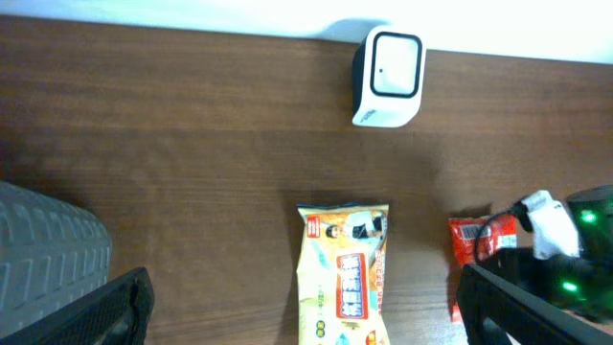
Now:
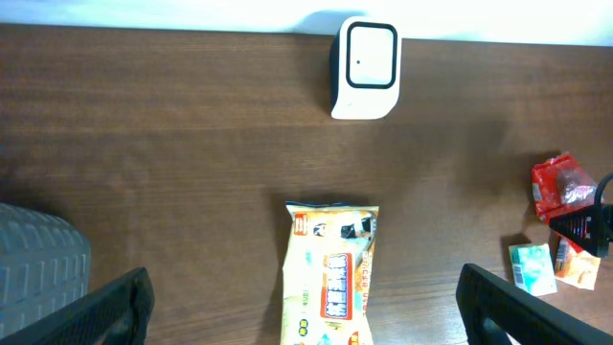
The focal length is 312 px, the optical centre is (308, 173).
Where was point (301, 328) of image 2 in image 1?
[318, 329]
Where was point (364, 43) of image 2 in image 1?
[389, 52]
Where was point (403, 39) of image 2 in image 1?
[428, 50]
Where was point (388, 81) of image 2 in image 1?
[410, 91]
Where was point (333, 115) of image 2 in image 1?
[354, 122]
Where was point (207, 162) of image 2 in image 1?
[228, 162]
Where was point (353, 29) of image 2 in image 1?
[380, 38]
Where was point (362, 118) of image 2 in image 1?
[383, 126]
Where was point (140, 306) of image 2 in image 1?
on the gripper
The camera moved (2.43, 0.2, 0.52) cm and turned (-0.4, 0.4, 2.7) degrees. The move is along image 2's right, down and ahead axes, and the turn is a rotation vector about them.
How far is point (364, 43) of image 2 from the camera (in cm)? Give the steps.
In image 1: (389, 52)
Lens distortion: small
Without the rotation = (389, 52) rotated by (0.4, -0.4, -2.7) degrees = (381, 46)
Shift in x = 381 - 364 = 17 px
Pixels from centre = 381 - 308 = 73 px
Depth = (focal length · move right - pixels from centre · move ahead) / shift = (312 · 2.43 - 73 · 0.52) / 17 = (758.16 - 37.96) / 17 = 720.2 / 17 = 42.4 cm
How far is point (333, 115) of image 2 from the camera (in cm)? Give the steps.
In image 1: (354, 122)
Lens distortion: small
Without the rotation = (354, 122) rotated by (0.4, -0.4, -2.7) degrees = (349, 118)
Shift in x = 349 - 333 = 16 px
Pixels from centre = 349 - 308 = 41 px
Depth = (focal length · move right - pixels from centre · move ahead) / shift = (312 · 2.43 - 41 · 0.52) / 16 = (758.16 - 21.32) / 16 = 736.84 / 16 = 46.1 cm
